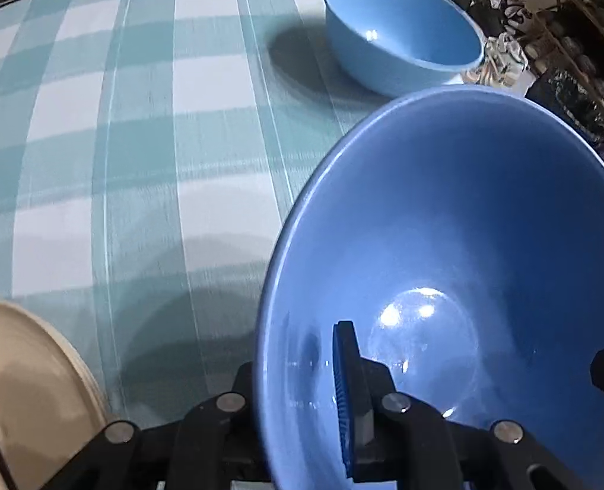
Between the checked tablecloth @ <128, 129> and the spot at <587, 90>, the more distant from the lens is the spot at <587, 90>.
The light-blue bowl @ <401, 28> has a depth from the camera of 14 inches.
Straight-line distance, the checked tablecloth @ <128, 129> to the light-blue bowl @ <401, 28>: 12 inches.
